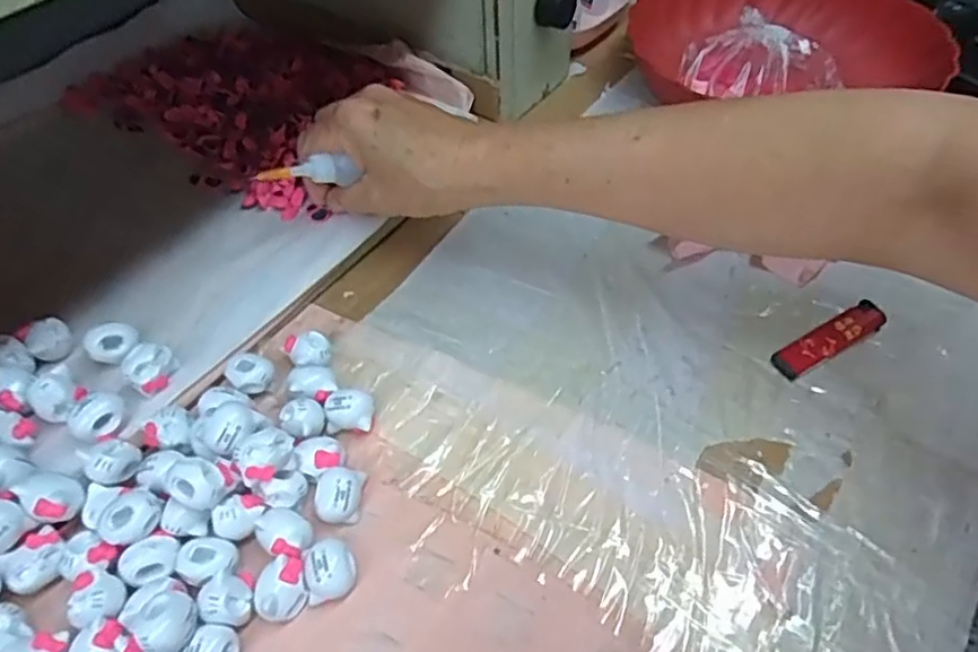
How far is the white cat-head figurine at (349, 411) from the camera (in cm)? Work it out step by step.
Edges: (324, 410), (375, 410)
Physical size ≈ 2.7 cm
Size in pixels = 375 − 324 = 51 px
Focal length ≈ 710 px
Depth = focal length × physical size / size in pixels = 710 × 2.7 / 51 = 37.6 cm
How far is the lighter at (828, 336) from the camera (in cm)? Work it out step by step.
Edges: (777, 371), (880, 310)
Physical size ≈ 7.0 cm
Size in pixels = √((880 − 777)² + (371 − 310)²) = 120 px
Depth = focal length × physical size / size in pixels = 710 × 7.0 / 120 = 41.4 cm
